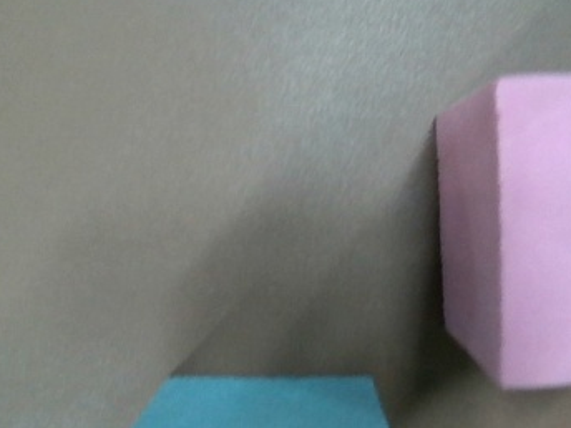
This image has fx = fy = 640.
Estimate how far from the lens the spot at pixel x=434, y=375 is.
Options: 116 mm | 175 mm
175 mm
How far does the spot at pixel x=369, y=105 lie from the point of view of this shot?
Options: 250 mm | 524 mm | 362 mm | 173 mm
173 mm
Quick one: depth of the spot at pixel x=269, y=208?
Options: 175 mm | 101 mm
175 mm
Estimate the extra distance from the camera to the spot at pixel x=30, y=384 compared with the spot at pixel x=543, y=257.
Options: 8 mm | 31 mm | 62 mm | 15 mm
62 mm
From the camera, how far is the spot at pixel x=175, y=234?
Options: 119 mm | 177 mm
177 mm
